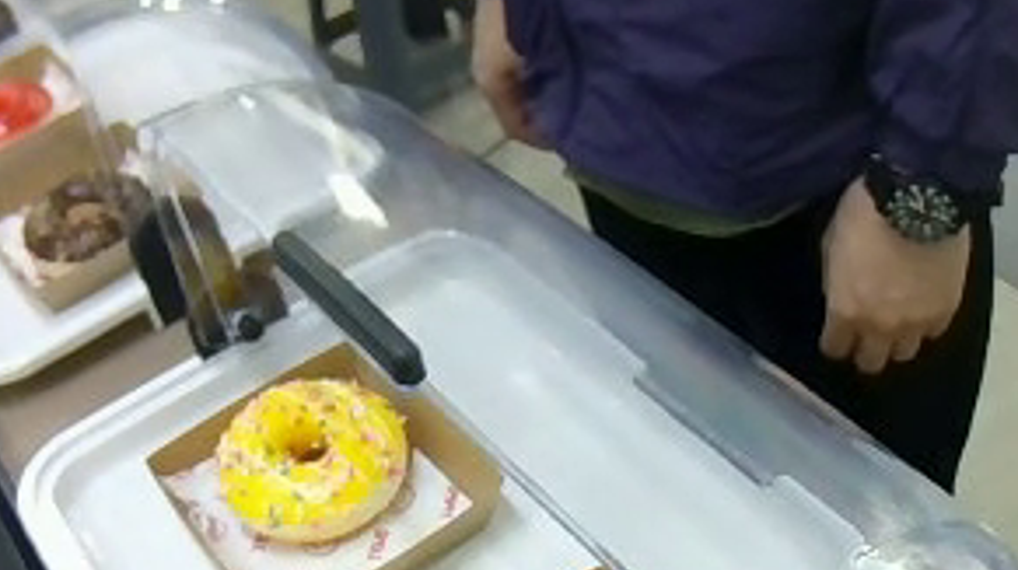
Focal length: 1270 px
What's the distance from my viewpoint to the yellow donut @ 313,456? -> Approx. 62.8 centimetres
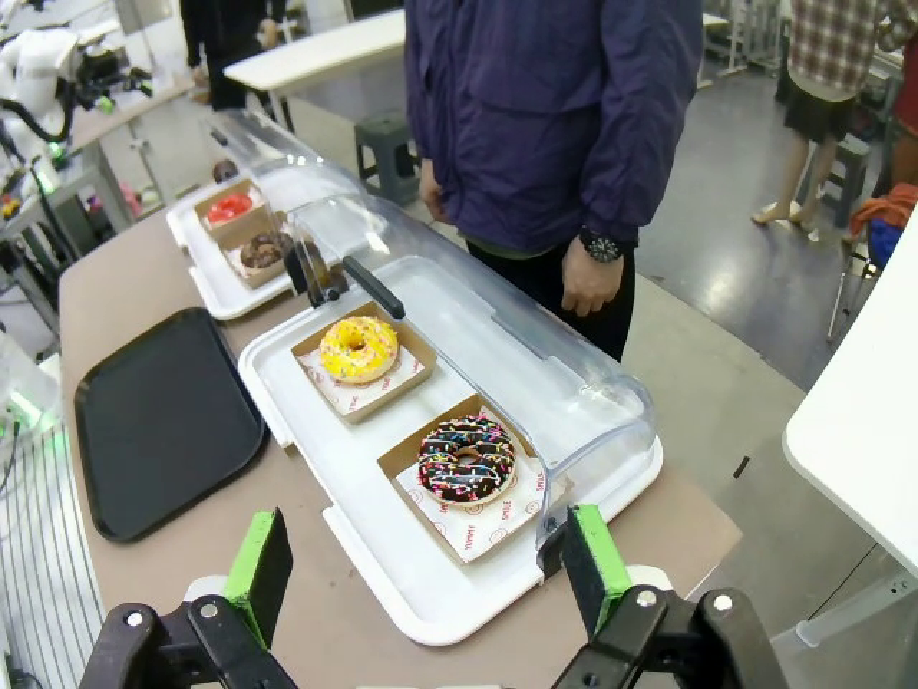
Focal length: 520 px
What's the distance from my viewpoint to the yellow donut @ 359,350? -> Approx. 61.0 centimetres
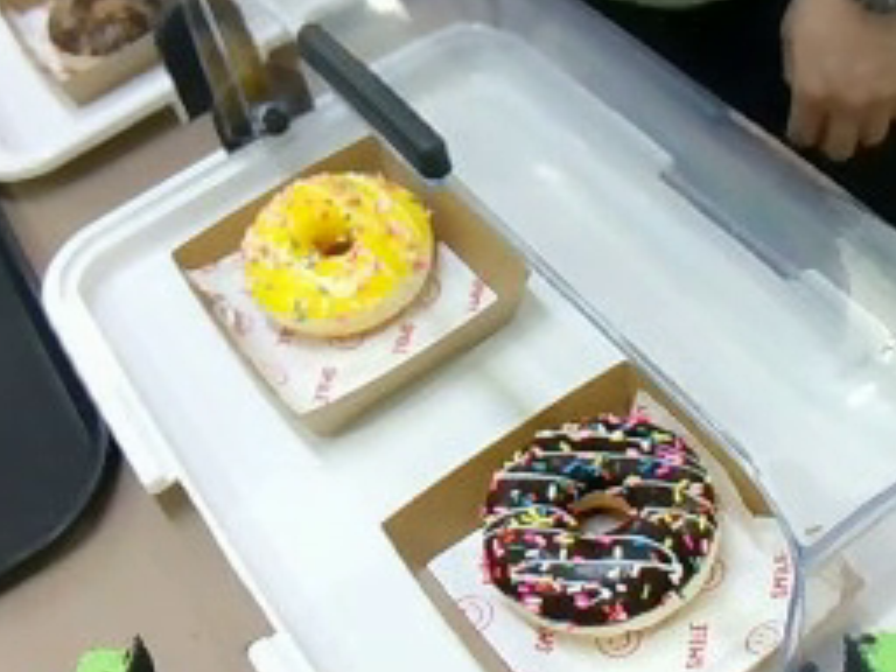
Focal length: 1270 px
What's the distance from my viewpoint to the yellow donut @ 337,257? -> Approx. 61.0 centimetres
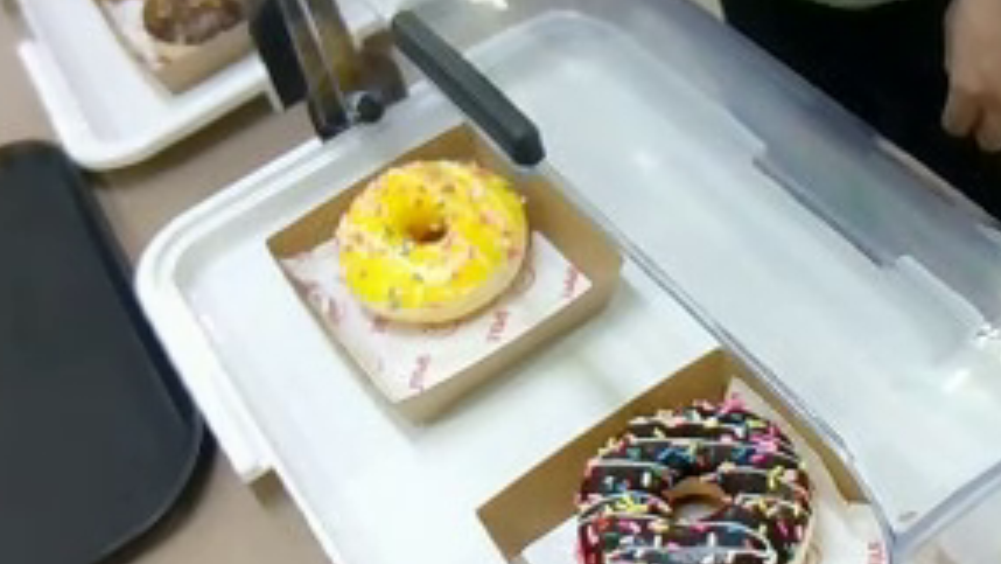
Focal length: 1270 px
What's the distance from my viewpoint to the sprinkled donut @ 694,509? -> Approx. 48.6 centimetres
